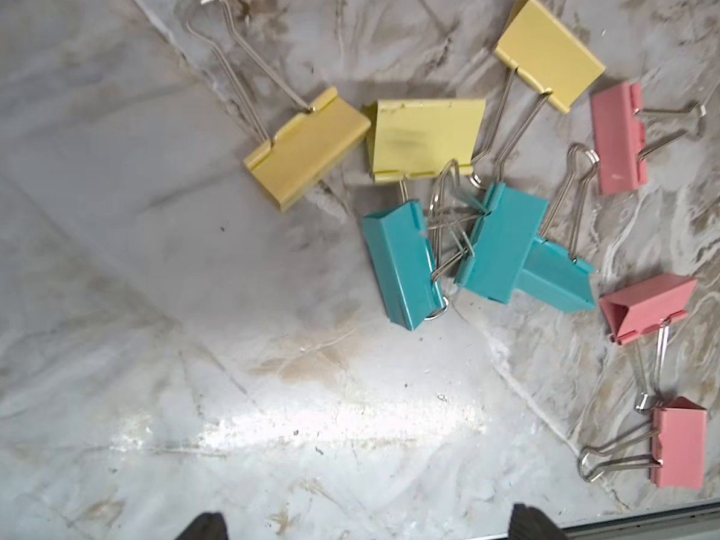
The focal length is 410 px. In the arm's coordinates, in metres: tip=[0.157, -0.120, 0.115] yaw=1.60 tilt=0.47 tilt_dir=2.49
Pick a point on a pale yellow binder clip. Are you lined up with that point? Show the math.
Pale yellow binder clip: at (289, 162)
Spot straight below the gripper: (302, 388)
Gap right in the picture ≈ -0.005 m
Gap up in the picture ≈ 0.095 m
Picture right, in the arm's axes = (cos(yaw), sin(yaw)) = (cos(1.60), sin(1.60)) = (-0.029, 1.000)
Picture up, in the arm's axes = (-sin(yaw), cos(yaw)) = (-1.000, -0.029)
Move = gap right * picture right + gap up * picture up = -0.005 * (-0.029, 1.000) + 0.095 * (-1.000, -0.029) = (-0.095, -0.008) m
New position = tip + move = (0.157, -0.120) + (-0.095, -0.008) = (0.062, -0.128) m
Distance to move = sqrt((-0.095)^2 + (-0.008)^2) = 0.095 m
Lined up (within 0.02 m)? 0.095 >= 0.02, so no
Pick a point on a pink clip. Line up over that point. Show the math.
Pink clip: at (640, 306)
Spot straight below the gripper: (302, 388)
Gap right in the picture ≈ 0.186 m
Gap up in the picture ≈ 0.032 m
Picture right, in the arm's axes = (cos(yaw), sin(yaw)) = (cos(1.60), sin(1.60)) = (-0.029, 1.000)
Picture up, in the arm's axes = (-sin(yaw), cos(yaw)) = (-1.000, -0.029)
Move = gap right * picture right + gap up * picture up = 0.186 * (-0.029, 1.000) + 0.032 * (-1.000, -0.029) = (-0.037, 0.185) m
New position = tip + move = (0.157, -0.120) + (-0.037, 0.185) = (0.120, 0.065) m
Distance to move = sqrt((-0.037)^2 + 0.185^2) = 0.189 m
Already lined up (within 0.02 m)? 0.189 >= 0.02, so no
